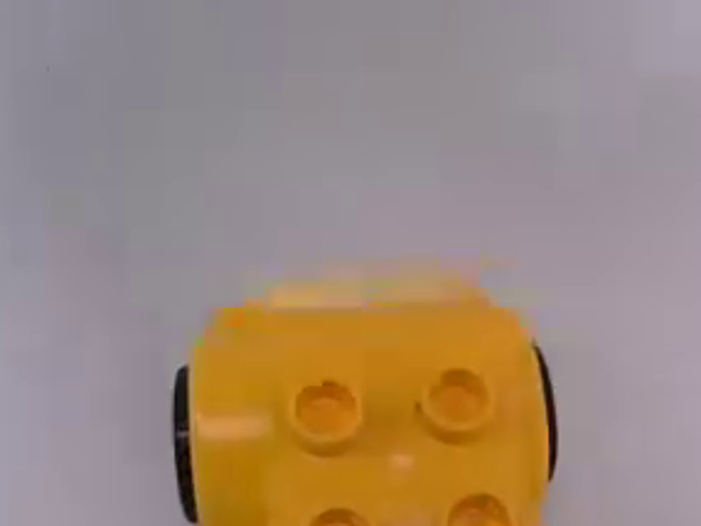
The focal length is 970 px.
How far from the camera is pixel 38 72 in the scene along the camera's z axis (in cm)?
22.2

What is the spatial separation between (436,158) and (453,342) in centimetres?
9.1

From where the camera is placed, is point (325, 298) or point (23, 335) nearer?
point (325, 298)

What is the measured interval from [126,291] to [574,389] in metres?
0.09

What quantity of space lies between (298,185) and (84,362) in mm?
56

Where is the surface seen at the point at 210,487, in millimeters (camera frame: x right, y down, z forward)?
(-18, 29, 126)

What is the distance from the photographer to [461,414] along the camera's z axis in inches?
4.79

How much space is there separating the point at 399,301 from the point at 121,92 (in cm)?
10.4

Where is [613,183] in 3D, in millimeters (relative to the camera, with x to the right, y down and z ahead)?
(57, -17, 207)

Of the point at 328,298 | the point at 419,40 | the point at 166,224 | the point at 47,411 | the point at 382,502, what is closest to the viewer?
the point at 382,502

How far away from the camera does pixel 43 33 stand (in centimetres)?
22.8

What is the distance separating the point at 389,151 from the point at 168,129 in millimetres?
48

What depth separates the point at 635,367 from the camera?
0.604 feet

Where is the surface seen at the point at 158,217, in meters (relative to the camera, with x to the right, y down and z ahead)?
(-0.039, -0.009, 0.202)

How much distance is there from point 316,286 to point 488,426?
44mm

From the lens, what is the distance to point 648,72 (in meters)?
0.22

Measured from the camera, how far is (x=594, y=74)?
224 millimetres

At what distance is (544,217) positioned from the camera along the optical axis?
20.3 centimetres

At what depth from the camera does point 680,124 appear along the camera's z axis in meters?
0.22

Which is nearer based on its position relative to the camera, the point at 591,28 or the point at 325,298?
the point at 325,298

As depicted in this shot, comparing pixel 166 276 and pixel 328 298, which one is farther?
pixel 166 276

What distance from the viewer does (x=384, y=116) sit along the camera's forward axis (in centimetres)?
21.6

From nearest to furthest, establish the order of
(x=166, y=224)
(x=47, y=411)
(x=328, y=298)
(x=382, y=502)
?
(x=382, y=502), (x=328, y=298), (x=47, y=411), (x=166, y=224)
